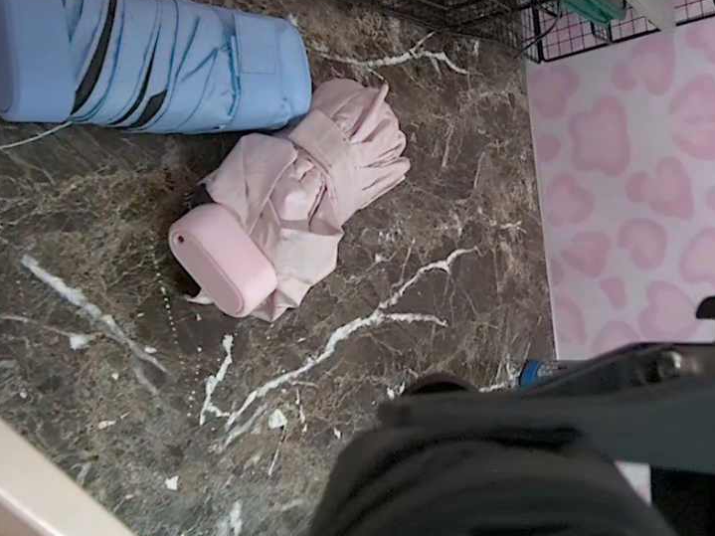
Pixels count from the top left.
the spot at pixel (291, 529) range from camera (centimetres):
41.2
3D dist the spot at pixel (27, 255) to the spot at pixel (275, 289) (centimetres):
10.6
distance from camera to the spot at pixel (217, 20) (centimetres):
34.2
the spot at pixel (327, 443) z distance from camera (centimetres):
43.6
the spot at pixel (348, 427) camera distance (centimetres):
45.3
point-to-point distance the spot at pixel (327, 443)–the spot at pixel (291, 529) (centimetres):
5.1
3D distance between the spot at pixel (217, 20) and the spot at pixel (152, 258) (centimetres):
11.5
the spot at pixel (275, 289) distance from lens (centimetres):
35.0
